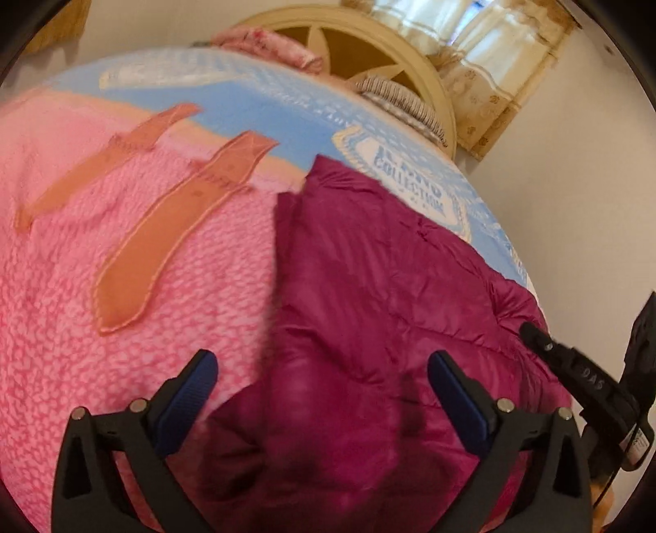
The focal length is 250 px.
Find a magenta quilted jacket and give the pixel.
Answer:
(369, 287)

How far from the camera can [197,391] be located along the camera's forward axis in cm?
8.1

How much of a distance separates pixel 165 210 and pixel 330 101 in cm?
63.9

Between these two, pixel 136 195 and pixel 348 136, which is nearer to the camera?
pixel 136 195

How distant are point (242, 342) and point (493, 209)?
2.274 metres

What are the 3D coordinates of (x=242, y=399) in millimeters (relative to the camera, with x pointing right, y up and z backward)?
(-34, -52, -96)

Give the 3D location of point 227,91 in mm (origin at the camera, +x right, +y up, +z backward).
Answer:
(-160, 326, -322)

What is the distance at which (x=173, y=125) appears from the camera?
0.654 feet

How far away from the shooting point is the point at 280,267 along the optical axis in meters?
0.155

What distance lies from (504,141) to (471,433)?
6.913ft

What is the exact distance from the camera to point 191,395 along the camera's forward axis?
77 millimetres

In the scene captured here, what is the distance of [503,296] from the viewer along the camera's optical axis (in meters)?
0.245

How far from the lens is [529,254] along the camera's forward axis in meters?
1.271

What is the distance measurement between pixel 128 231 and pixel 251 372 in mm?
110

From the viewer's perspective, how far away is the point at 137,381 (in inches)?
3.10

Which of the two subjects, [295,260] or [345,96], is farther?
[345,96]

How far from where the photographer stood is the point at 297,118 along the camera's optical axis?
35.8 centimetres

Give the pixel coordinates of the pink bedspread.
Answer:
(82, 287)

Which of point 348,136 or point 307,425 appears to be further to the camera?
point 348,136
